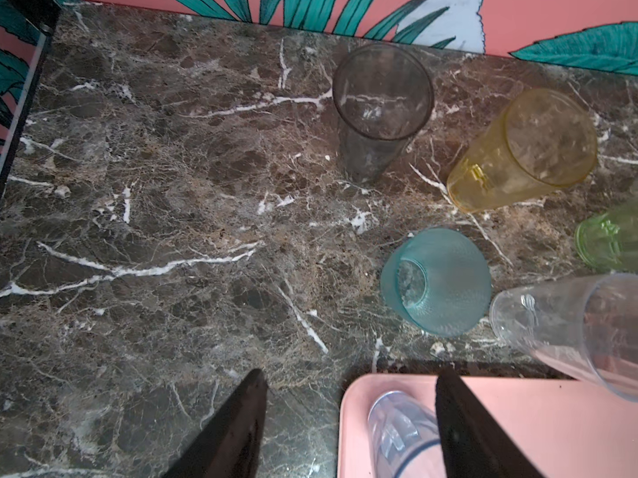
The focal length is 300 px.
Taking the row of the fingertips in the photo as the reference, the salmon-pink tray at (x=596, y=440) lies below it.
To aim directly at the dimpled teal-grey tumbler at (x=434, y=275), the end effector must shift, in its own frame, down.
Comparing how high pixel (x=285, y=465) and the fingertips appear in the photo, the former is lower.
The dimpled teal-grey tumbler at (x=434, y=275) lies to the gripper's right.
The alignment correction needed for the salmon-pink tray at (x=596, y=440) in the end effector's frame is 27.6 centimetres right and 26.7 centimetres down.
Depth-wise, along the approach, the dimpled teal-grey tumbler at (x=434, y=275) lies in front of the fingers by 13.1 centimetres.
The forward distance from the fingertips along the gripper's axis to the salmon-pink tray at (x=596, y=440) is 12.3 centimetres.
